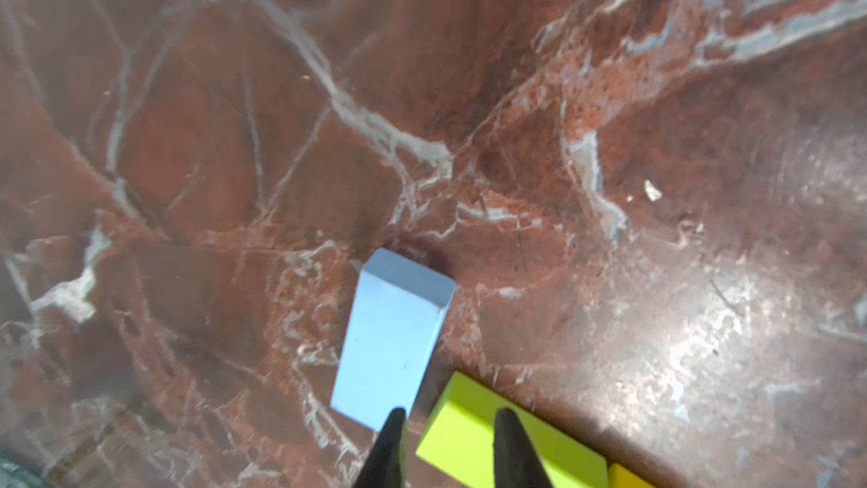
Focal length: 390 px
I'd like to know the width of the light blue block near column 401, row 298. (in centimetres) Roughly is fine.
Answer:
Roughly 3 centimetres.
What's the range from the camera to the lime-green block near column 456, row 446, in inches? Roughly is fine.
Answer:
Close to 5 inches.
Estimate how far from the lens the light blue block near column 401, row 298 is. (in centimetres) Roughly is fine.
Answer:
The depth is 12 centimetres.
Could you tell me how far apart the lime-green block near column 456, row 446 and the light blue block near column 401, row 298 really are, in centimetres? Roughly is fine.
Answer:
approx 6 centimetres
